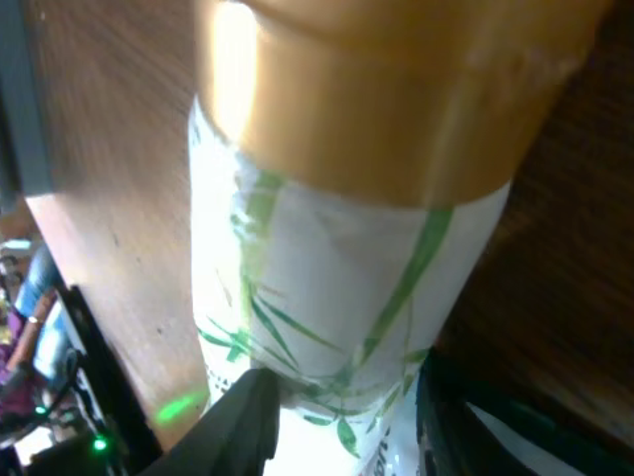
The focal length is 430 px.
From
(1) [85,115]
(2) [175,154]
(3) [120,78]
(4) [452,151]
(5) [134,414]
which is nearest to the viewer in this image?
(4) [452,151]

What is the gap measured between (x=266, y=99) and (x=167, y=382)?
0.274 metres

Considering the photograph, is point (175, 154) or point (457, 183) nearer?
point (457, 183)

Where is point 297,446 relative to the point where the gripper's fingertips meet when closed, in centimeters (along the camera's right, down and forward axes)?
(-0.9, 1.6, 1.0)

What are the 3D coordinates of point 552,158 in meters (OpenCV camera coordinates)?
(0.039, -0.013, 0.069)

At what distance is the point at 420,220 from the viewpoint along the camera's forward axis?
2.71 inches

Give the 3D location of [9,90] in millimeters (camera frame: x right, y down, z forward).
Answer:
(-262, -126, 376)

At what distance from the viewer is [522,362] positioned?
0.082 metres

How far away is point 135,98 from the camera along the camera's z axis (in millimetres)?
209

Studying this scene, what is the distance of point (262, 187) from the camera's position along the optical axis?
7.5cm

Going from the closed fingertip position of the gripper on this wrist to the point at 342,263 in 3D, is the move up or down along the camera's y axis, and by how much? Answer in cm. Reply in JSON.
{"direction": "up", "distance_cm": 3.0}

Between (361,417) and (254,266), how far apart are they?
1.67 inches

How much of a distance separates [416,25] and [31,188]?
492mm

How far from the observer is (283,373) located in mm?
92

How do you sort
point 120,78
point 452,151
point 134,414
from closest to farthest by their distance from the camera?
point 452,151 → point 120,78 → point 134,414

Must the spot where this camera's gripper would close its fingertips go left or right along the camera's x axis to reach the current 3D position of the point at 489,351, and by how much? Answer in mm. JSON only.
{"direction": "right", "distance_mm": 32}

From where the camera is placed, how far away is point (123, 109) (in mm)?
227

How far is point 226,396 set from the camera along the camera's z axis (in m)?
0.079

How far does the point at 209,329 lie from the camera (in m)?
0.103

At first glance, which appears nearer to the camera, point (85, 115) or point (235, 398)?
point (235, 398)

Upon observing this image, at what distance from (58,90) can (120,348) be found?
0.721 feet

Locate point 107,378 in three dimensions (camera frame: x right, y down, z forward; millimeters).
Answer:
(-206, 139, 430)

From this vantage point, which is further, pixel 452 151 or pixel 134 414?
pixel 134 414

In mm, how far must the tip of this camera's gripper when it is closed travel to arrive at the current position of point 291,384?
11

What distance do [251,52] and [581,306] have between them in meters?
0.069

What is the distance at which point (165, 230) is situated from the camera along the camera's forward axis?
0.221 m
